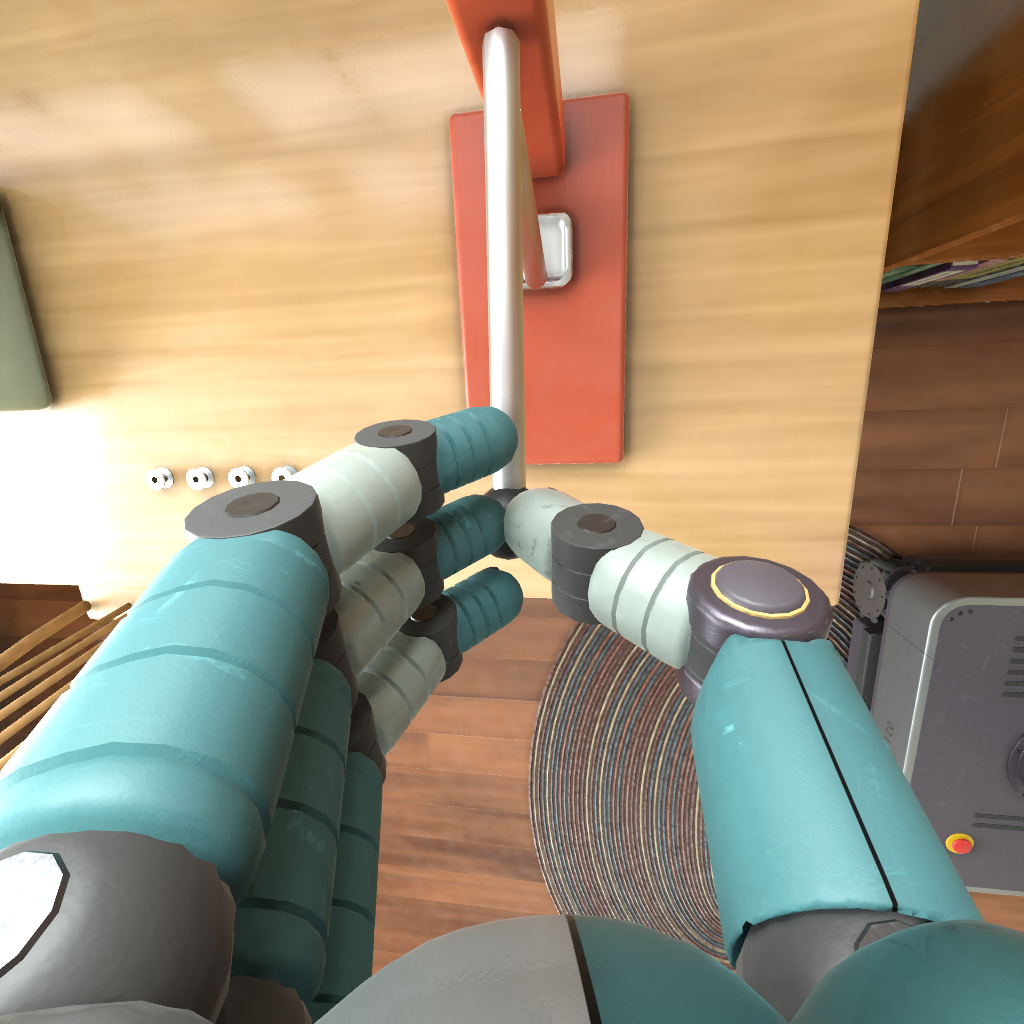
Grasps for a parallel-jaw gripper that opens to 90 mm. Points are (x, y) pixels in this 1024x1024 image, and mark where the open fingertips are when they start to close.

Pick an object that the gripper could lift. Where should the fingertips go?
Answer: [[155, 457], [170, 497]]

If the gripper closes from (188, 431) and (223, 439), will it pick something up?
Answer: No

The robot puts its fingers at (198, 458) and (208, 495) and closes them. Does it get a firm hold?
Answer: Yes

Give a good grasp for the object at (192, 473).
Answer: [[199, 457], [206, 496]]

